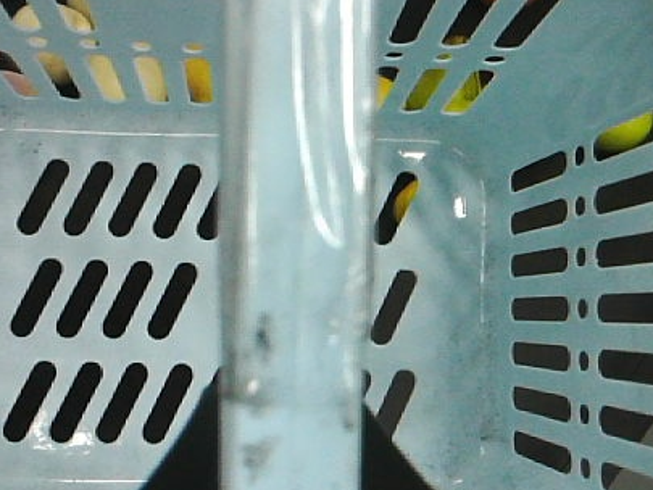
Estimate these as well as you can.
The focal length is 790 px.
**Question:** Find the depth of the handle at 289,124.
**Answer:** 7.9 cm

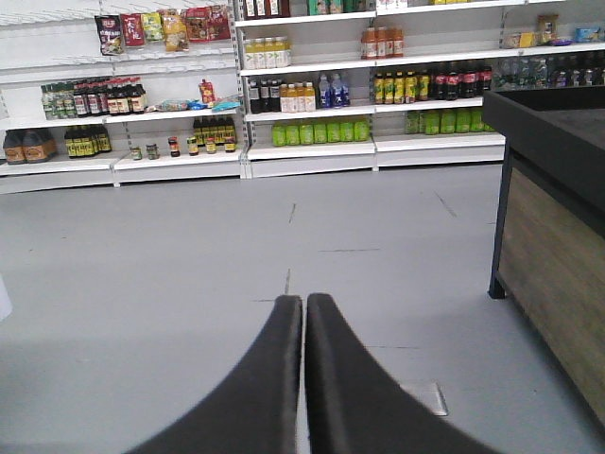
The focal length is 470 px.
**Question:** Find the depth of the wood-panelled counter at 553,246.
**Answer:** 126.4 cm

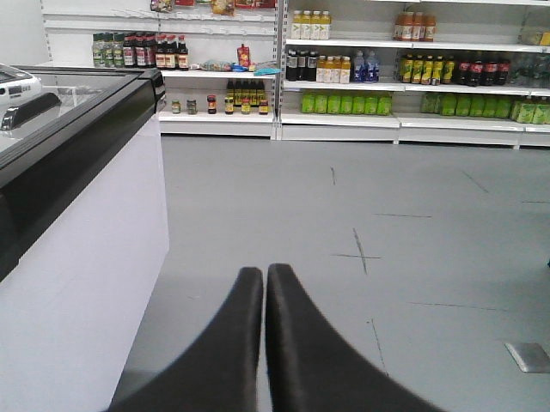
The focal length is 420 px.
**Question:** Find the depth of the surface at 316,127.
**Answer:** 317.6 cm

